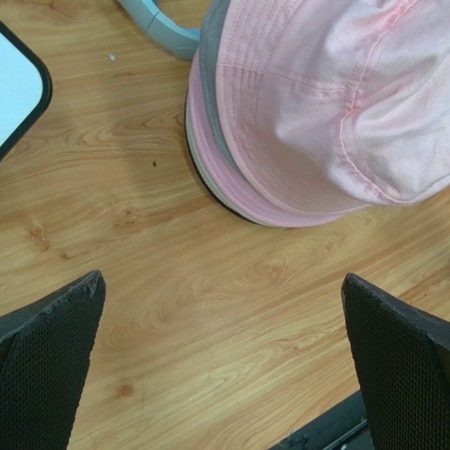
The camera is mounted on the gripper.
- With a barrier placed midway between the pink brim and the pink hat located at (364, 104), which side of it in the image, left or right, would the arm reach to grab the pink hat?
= right
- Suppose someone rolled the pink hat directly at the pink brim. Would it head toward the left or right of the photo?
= left
